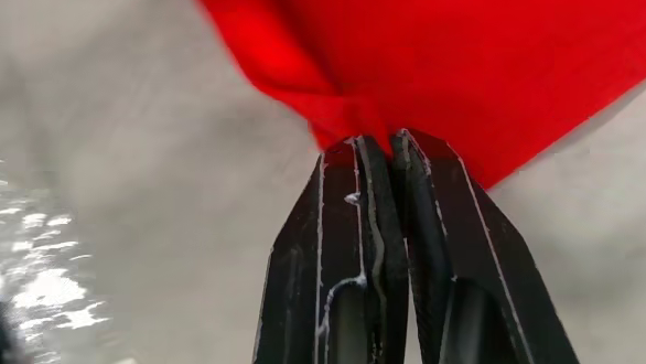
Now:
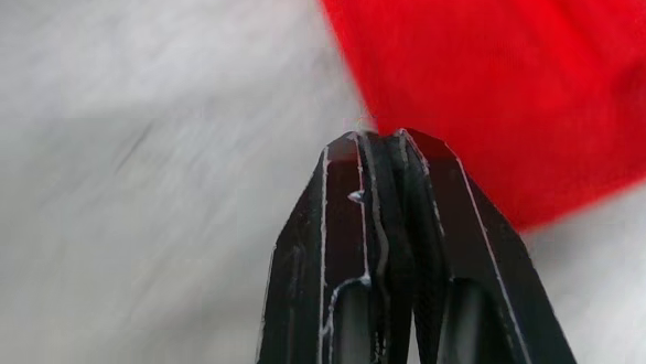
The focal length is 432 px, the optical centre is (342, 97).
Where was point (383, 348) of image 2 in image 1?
on the gripper
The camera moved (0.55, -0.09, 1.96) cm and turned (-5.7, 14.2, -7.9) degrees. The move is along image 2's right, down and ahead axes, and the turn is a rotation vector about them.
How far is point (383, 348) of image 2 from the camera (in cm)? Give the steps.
Same point in image 1: it moves with the camera, so can't triangulate
Depth ≈ 6.2 cm
